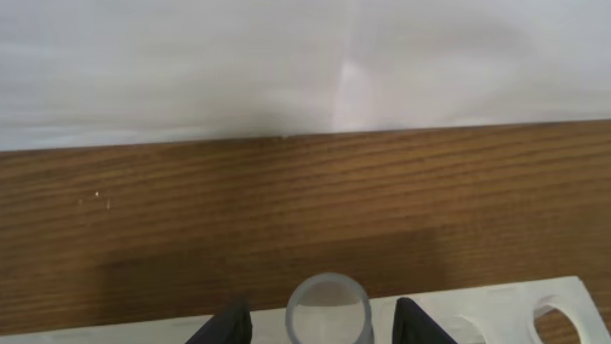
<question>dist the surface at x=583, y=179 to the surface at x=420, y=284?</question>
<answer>15 cm</answer>
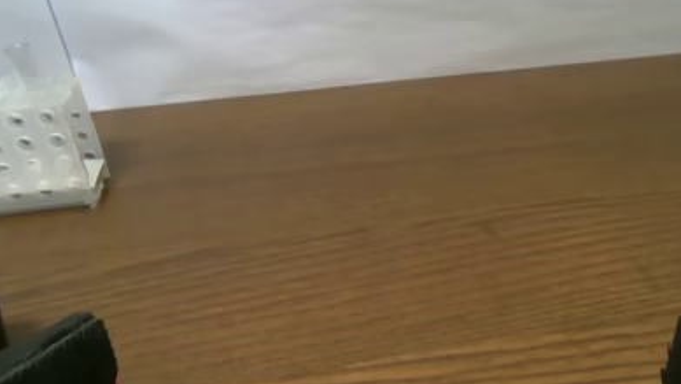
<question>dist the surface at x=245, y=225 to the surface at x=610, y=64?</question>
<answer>47 cm</answer>
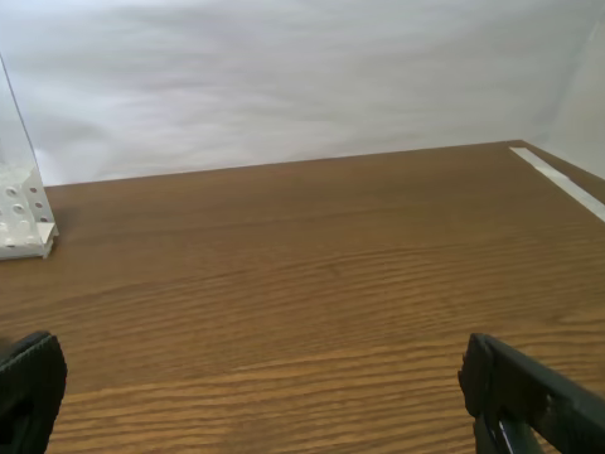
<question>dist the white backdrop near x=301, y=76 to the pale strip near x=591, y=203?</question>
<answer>41 cm</answer>
